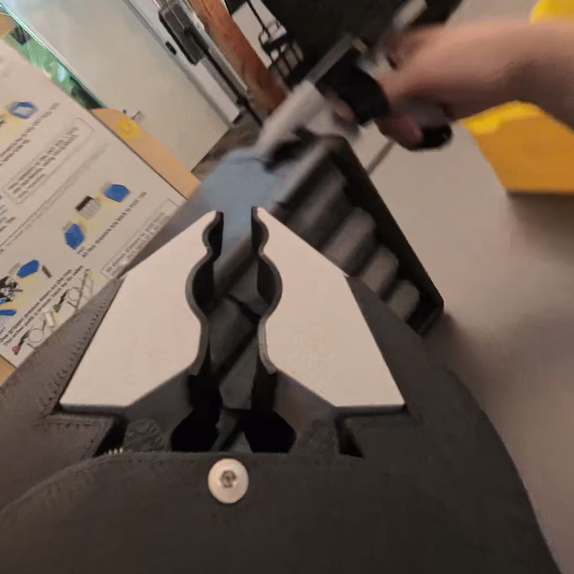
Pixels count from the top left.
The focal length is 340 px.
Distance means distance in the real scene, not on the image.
The Euclidean distance from pixel (146, 281) to pixel (226, 467) measures 5.4 cm.
Of pixel (146, 281) and pixel (226, 467), the lower depth value goes to pixel (226, 467).
Out of pixel (443, 227) and pixel (400, 235), closest to the camera is pixel (400, 235).
Pixel (221, 175) has a depth from the camera of 30.9 cm.
Between pixel (183, 112) and pixel (562, 34), the one more in the foreground is pixel (562, 34).
The estimated distance from pixel (221, 175) to pixel (562, 34) is 24.9 cm.
